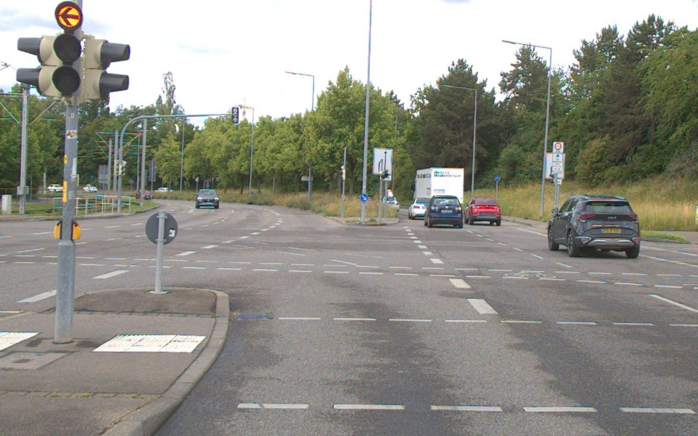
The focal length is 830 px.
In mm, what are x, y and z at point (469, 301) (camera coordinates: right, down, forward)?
(1738, 1143, 11920)

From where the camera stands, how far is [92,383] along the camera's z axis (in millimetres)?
6656

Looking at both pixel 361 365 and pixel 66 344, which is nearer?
pixel 361 365

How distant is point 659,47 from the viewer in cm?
5785

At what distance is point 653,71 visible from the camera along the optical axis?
65.5m

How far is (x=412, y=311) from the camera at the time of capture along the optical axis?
430 inches

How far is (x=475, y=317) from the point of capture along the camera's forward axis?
1035 centimetres

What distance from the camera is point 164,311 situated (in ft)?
34.0

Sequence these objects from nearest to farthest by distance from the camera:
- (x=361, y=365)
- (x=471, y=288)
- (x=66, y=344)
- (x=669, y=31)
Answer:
(x=361, y=365), (x=66, y=344), (x=471, y=288), (x=669, y=31)

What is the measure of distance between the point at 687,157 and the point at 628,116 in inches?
297

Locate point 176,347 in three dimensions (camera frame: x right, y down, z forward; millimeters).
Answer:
(-1624, 1169, 8052)

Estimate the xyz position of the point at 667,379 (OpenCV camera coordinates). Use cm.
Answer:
(271, 132, 696)

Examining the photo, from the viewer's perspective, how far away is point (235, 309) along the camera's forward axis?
10.9 meters

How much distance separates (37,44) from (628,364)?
6.14 metres

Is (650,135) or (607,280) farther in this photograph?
(650,135)

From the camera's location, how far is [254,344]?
8572 mm

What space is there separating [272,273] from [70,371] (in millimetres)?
8819

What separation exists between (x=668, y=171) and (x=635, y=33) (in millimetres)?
12417

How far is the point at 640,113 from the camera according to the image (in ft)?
225

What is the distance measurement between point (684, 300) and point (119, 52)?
8908 mm

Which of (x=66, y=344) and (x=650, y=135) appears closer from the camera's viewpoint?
(x=66, y=344)

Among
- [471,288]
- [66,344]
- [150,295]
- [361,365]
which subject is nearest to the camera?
[361,365]

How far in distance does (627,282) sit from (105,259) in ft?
35.9
